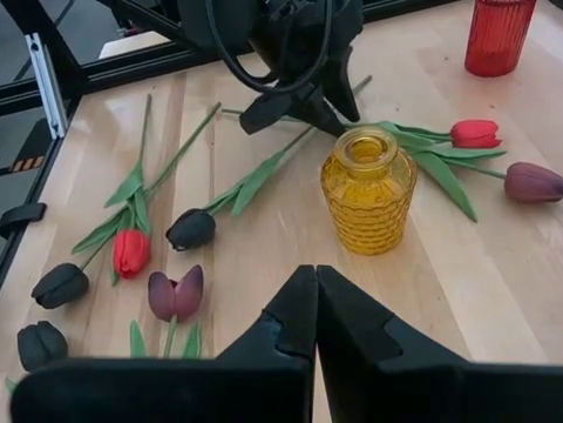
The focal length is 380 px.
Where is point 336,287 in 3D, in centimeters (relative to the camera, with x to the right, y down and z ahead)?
(1.3, 1.8, 8.9)

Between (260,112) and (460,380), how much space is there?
0.328 meters

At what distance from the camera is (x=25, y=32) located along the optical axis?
0.535 meters

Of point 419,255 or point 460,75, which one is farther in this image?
point 460,75

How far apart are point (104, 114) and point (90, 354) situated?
377 mm

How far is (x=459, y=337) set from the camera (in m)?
0.269

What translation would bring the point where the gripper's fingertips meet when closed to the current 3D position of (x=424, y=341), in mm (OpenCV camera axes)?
(13, 3, -45)

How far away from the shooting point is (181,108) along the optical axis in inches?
21.00

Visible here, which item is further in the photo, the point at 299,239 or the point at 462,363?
the point at 299,239

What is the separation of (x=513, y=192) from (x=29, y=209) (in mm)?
512

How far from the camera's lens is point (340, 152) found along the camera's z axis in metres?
0.277

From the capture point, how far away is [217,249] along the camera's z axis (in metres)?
0.363

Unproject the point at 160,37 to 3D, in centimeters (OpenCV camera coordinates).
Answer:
(-22.0, -31.6, 68.5)

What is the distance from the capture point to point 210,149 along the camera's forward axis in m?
0.461

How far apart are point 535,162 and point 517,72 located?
152 mm

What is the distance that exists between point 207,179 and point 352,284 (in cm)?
35.8

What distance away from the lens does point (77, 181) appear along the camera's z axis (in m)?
0.474

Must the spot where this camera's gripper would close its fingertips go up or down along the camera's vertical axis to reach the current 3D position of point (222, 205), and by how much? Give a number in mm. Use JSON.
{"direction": "up", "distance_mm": 26}

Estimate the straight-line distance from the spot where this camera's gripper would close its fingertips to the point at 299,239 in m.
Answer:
0.243

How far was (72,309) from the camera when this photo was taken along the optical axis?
35.1 centimetres

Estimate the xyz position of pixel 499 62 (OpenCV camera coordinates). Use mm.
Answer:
(249, -170, 431)

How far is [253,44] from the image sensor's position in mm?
363

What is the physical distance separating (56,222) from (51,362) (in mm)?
186

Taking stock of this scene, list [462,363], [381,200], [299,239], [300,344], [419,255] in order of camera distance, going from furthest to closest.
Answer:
[299,239]
[419,255]
[381,200]
[300,344]
[462,363]

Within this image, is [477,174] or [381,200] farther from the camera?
[477,174]

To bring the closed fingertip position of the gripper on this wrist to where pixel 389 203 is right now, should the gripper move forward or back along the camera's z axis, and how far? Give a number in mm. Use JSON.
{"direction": "forward", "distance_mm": 160}

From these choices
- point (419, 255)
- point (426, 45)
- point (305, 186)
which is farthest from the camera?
point (426, 45)
